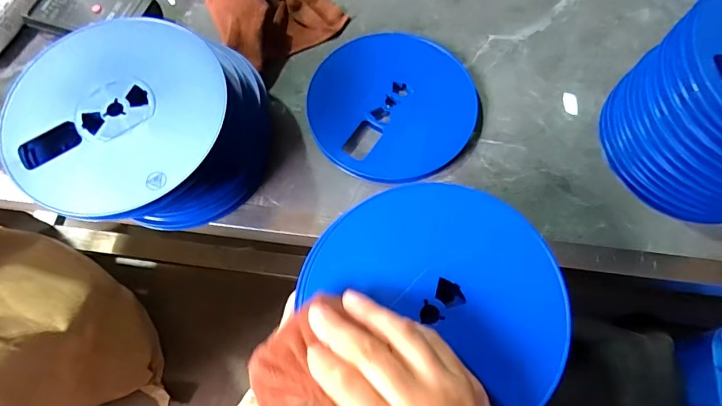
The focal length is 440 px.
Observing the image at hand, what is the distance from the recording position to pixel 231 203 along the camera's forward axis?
0.419 m

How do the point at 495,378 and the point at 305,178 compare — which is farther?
the point at 305,178

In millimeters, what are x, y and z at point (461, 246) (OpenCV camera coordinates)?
(68, 29, 301)

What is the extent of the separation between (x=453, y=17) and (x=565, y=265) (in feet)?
0.980

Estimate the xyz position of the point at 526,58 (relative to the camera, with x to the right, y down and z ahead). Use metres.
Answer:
(0.182, -0.158, 0.488)

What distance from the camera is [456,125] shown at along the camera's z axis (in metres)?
0.447

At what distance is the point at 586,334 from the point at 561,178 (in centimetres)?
16.1

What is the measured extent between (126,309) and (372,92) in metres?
0.487

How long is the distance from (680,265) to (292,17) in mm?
470

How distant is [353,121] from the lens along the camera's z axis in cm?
45.4

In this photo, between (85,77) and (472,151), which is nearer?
(85,77)

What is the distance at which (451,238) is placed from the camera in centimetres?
30.3

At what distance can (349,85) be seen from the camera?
46.5 centimetres

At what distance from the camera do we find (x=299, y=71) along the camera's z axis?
0.487 m

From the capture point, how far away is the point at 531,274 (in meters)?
0.293

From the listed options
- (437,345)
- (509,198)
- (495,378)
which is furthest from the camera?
(509,198)

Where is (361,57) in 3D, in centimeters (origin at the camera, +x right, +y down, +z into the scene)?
(0.1, -15.7, 48.1)

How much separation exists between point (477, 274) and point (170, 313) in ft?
2.427

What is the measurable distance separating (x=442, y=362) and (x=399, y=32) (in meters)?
0.375

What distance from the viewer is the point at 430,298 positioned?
0.301 metres

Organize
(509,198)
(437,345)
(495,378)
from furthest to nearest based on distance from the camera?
1. (509,198)
2. (495,378)
3. (437,345)

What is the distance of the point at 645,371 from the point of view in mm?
423
